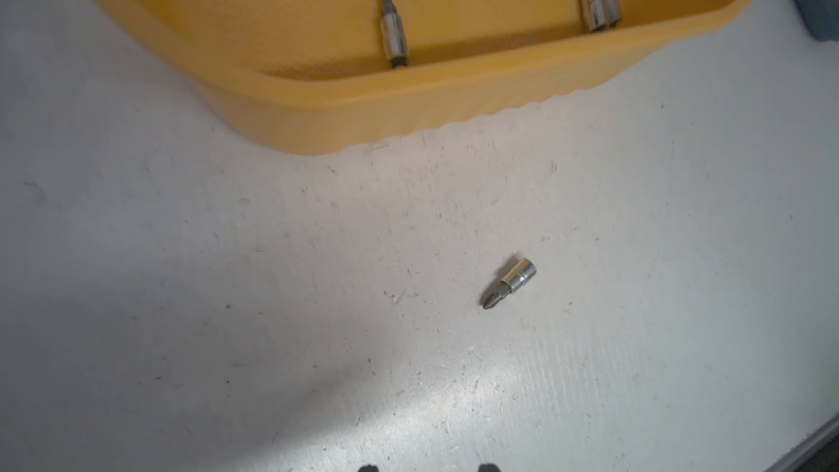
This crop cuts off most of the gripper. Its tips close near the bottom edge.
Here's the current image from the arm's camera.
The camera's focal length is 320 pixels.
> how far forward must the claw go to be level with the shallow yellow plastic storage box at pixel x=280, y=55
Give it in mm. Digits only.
99
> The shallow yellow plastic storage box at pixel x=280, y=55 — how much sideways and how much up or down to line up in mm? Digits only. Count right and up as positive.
(-51, 108)
